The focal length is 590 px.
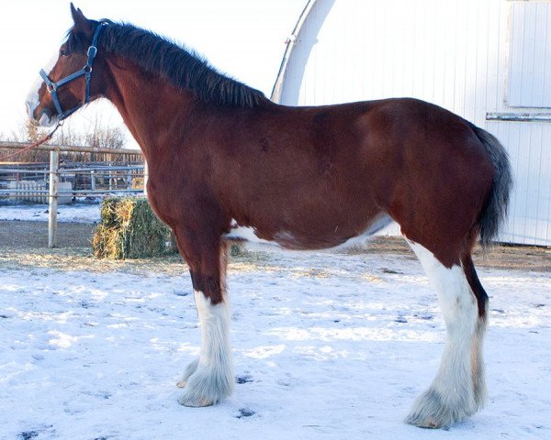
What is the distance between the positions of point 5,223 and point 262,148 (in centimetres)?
1195

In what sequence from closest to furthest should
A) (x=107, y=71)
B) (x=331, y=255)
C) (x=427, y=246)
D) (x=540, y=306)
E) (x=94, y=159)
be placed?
(x=427, y=246) → (x=107, y=71) → (x=540, y=306) → (x=331, y=255) → (x=94, y=159)

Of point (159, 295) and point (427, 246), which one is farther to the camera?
point (159, 295)

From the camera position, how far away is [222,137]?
3.57m

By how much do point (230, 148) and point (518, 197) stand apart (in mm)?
8657

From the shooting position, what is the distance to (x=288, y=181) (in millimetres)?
3352

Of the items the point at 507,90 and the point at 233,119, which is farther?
the point at 507,90

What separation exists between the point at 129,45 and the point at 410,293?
4.21 m

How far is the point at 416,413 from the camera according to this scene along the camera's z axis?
3117 millimetres

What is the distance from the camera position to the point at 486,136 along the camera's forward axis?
3.34m

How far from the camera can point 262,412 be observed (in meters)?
3.26

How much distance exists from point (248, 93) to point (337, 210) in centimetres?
102

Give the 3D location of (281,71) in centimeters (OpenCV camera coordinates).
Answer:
(12, -298, 1183)

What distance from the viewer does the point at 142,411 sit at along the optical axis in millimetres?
3234

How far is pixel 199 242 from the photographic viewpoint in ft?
11.5

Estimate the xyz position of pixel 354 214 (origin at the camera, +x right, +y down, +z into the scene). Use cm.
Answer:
(44, -3, 328)

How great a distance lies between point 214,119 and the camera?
368 centimetres

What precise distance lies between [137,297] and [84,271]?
1.61m

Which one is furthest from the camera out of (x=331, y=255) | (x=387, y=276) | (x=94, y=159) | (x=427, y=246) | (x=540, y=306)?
(x=94, y=159)

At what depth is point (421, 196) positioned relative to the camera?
3113 mm

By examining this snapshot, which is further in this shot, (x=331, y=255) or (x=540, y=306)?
(x=331, y=255)

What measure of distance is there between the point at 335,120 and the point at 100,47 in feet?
5.70

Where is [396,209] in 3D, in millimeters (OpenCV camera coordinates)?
(652, -57, 3176)
